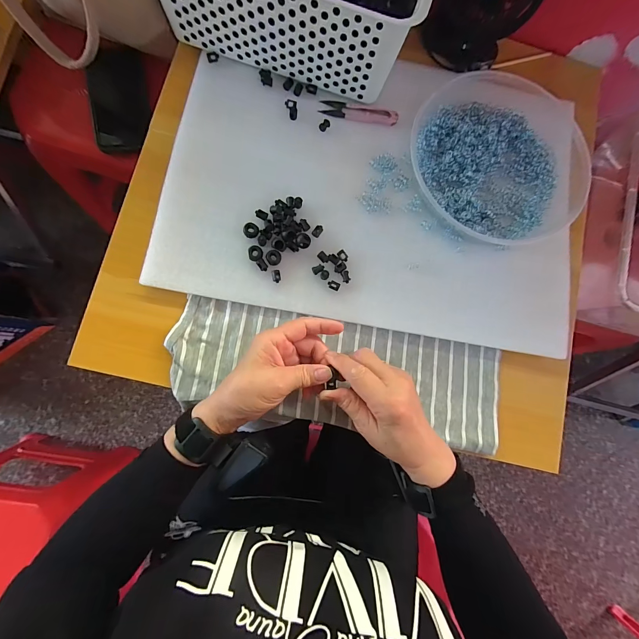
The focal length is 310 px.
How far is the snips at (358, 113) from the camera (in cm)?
41.1
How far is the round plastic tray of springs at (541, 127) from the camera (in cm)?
40.2
